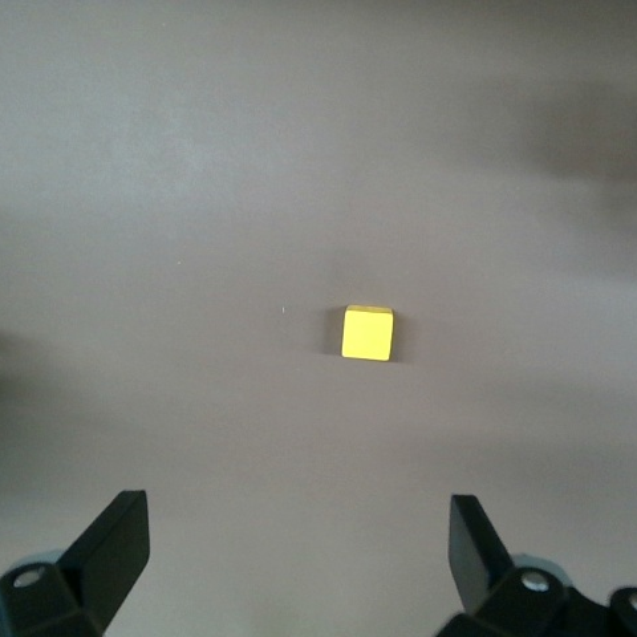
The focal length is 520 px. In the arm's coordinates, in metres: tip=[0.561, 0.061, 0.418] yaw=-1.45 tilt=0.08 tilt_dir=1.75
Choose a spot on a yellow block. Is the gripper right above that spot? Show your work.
Yellow block: pixel (368, 325)
Going straight down, the gripper lands at: (353, 334)
Offset right in the picture ≈ 0.015 m
Offset up in the picture ≈ 0.008 m
Picture right, in the arm's axes = (cos(yaw), sin(yaw)) = (cos(-1.45), sin(-1.45)) = (0.121, -0.993)
Picture up, in the arm's axes = (-sin(yaw), cos(yaw)) = (0.993, 0.121)
Move = offset right · picture right + offset up · picture up = 0.015 · (0.121, -0.993) + 0.008 · (0.993, 0.121) = (0.010, -0.014) m
Goal = tip + move = (0.561, 0.061) + (0.010, -0.014) = (0.571, 0.047) m
Distance to move = √(0.010² + (-0.014)²) = 0.017 m
Lined up (within 0.02 m)? 0.017 < 0.02, so yes
